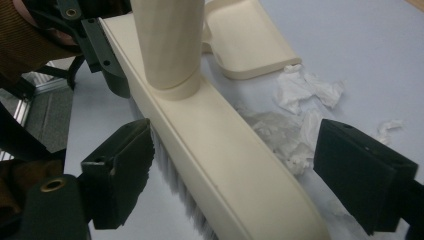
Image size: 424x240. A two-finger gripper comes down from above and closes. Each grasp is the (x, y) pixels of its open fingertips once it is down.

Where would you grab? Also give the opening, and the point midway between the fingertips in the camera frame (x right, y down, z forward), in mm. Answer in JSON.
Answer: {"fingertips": [[249, 88], [257, 62]], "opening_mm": 45, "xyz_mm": [53, -56, 275]}

